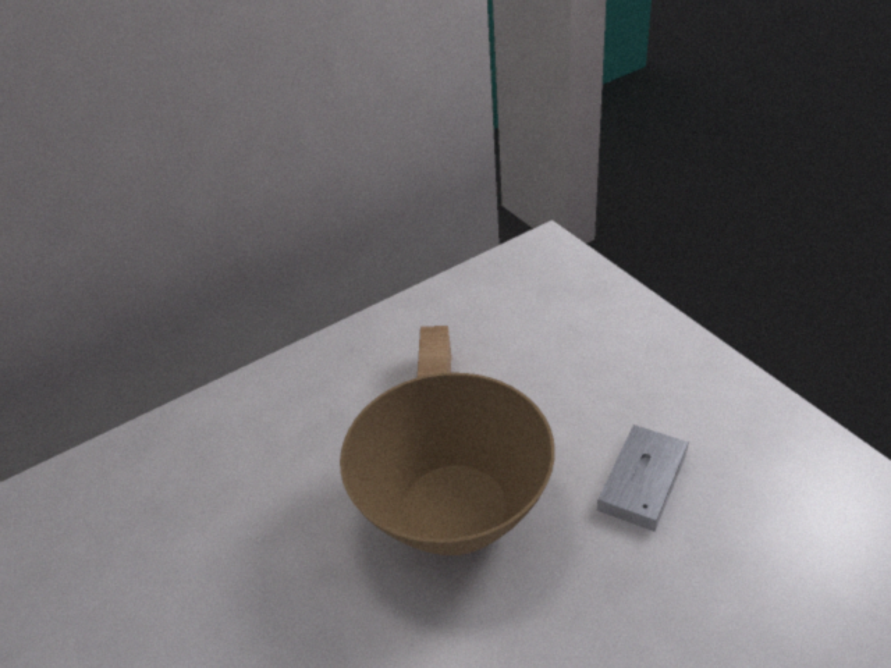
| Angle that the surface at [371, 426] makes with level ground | 69° |
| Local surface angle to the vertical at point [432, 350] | 90° |
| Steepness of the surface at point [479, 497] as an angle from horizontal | 0° |
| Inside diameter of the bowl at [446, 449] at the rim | 17.2 centimeters |
